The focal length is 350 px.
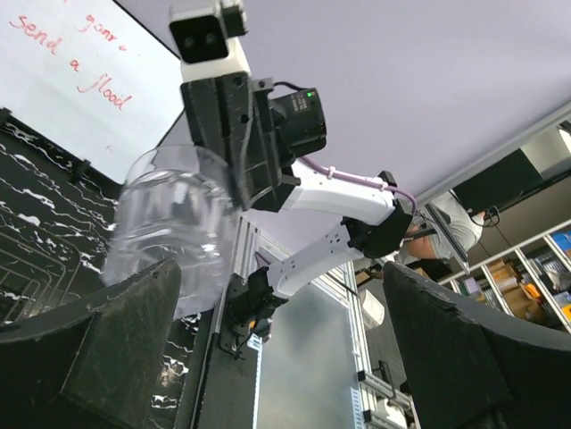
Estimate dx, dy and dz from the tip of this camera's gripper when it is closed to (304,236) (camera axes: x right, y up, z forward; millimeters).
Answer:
(57, -38, 930)

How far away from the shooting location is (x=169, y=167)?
0.710 ft

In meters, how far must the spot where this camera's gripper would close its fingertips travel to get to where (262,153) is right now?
0.162

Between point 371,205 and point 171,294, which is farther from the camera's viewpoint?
point 371,205

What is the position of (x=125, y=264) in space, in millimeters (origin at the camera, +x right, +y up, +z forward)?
(-84, -24, 180)

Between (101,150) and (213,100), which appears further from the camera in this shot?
(101,150)

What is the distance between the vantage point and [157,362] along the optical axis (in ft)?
0.402

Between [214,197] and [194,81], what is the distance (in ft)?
0.392

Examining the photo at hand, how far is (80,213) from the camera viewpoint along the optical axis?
2.091ft

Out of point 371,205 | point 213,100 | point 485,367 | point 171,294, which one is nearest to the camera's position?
point 485,367

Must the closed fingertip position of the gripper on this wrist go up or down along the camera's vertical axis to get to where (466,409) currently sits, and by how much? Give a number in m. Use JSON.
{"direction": "down", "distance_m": 0.025}

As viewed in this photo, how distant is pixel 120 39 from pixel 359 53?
0.484 metres

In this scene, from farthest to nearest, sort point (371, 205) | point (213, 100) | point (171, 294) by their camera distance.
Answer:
1. point (371, 205)
2. point (213, 100)
3. point (171, 294)

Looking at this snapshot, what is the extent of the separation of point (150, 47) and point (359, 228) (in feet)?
1.837

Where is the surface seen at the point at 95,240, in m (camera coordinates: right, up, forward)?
(-0.349, -0.042, 0.628)

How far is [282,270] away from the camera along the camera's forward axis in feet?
2.275

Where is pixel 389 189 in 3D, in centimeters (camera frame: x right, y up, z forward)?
(15.8, 4.4, 53.5)

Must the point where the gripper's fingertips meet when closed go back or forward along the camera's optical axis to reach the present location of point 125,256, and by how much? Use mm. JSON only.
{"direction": "forward", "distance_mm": 31}

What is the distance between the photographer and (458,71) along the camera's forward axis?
753 mm

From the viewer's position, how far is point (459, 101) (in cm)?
79.4

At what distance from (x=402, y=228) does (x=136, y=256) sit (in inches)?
17.28

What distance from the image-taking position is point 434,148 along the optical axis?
87.0 cm

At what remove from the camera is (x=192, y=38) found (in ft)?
0.884

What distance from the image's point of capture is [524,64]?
744mm

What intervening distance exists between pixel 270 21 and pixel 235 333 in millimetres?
646

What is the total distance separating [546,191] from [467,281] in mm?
1324

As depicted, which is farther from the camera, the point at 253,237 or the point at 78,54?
the point at 253,237
